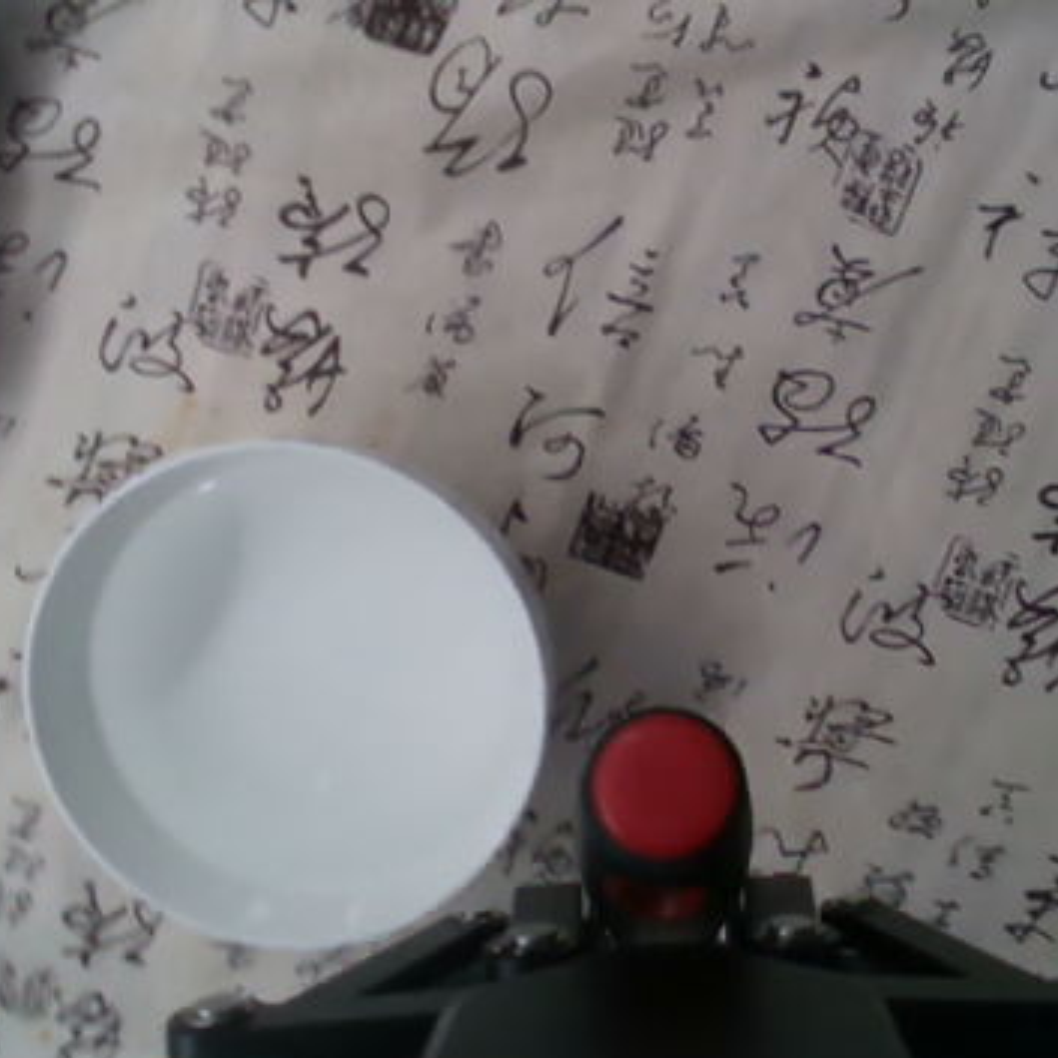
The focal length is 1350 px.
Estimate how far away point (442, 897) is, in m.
0.468
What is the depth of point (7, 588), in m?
0.545
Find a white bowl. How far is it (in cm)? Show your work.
Location: (289, 678)
Endpoints: (286, 445), (286, 945)
Span in pixels = 945 - 445 = 500 px
Physical span ~ 17.8 cm
Distance = focal length * physical span / span in pixels = 1350 * 17.8 / 500 = 48.1 cm
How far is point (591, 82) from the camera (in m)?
0.488
